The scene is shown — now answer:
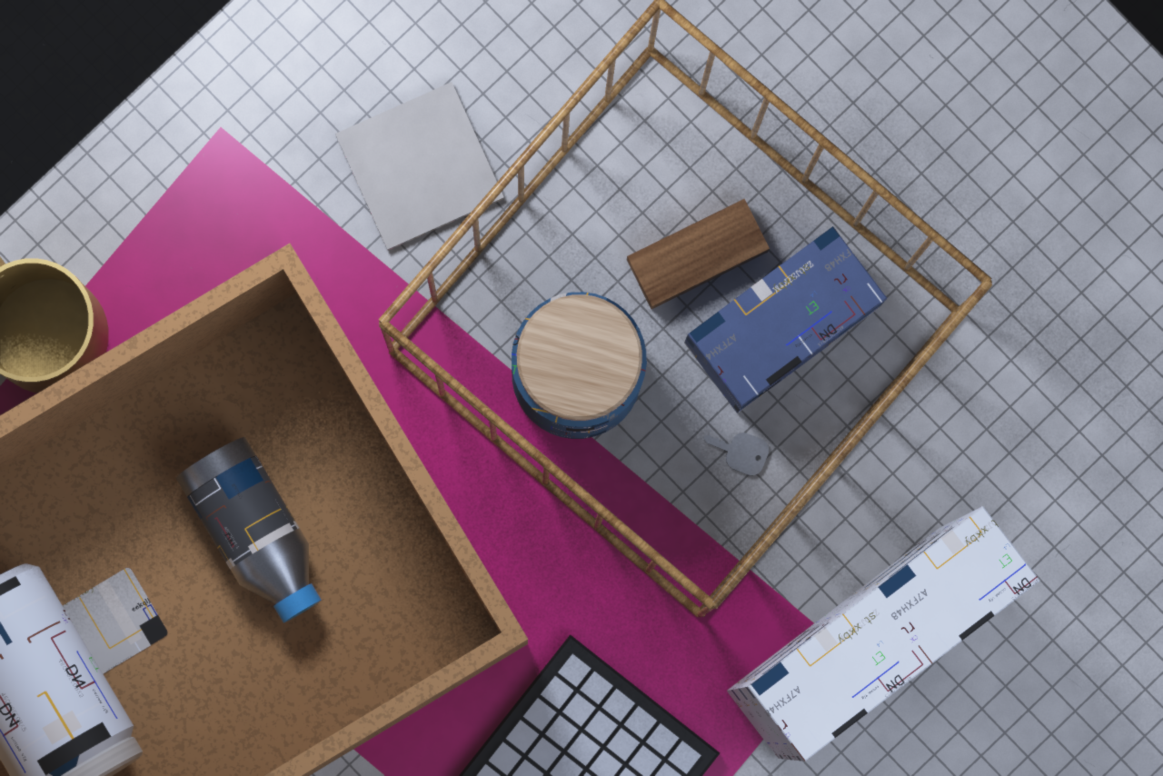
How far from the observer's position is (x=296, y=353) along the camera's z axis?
10.369 ft

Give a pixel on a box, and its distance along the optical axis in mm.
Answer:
(883, 636), 2855 mm

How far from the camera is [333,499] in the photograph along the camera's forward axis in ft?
10.346

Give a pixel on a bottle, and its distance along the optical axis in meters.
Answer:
(252,527), 3.097 meters

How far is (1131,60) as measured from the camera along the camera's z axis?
10.455ft

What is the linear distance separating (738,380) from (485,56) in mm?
294

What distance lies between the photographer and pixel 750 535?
315.9 centimetres

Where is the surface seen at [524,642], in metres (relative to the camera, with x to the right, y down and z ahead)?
(-0.037, 0.168, 3.041)

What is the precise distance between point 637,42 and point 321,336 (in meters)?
0.298

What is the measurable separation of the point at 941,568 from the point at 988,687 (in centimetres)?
31.3

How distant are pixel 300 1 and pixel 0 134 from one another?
2.171 feet

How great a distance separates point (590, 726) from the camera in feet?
10.270

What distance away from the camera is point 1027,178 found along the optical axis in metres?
3.180

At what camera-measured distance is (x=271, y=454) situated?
10.352ft

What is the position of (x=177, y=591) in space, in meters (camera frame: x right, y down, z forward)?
(-0.275, 0.138, 3.148)

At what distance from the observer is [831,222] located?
3176mm
